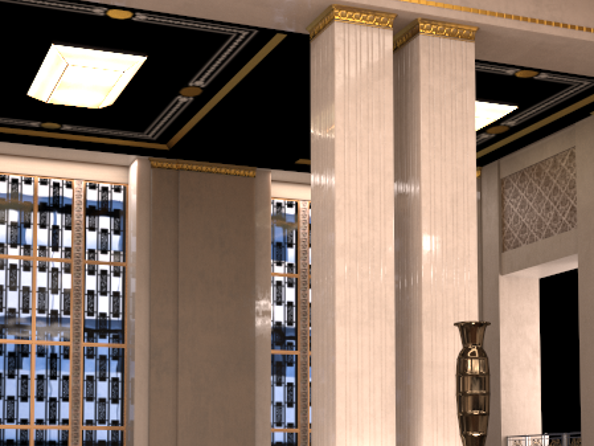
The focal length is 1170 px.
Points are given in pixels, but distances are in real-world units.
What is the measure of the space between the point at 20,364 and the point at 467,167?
8.47 metres

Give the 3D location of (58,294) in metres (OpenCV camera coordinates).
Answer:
(-3.81, 1.15, 18.68)

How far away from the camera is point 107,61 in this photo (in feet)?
48.6

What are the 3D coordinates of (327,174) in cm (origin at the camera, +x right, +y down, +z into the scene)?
(33, -52, 1285)

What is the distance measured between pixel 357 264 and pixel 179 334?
22.0 feet

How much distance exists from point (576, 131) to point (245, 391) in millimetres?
6536

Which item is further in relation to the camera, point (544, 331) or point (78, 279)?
point (544, 331)

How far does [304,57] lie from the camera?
47.8 feet

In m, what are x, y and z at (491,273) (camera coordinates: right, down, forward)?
(3.16, 0.82, 18.97)

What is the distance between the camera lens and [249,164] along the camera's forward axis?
19431 mm

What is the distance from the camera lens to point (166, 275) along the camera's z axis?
18.8 metres

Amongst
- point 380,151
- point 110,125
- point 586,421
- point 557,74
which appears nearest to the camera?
point 380,151

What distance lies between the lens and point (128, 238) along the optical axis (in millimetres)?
19194

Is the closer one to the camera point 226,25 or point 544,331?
point 226,25

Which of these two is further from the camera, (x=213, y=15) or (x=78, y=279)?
(x=78, y=279)

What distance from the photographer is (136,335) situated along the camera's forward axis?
60.4 ft

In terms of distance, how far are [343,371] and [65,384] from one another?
755 centimetres

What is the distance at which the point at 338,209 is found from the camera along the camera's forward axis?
1258cm

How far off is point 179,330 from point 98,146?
313 cm

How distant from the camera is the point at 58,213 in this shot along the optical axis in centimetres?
1895

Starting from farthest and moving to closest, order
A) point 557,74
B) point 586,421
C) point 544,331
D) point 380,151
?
point 544,331 → point 586,421 → point 557,74 → point 380,151

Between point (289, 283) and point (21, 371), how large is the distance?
4795 mm

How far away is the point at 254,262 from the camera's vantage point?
63.4ft
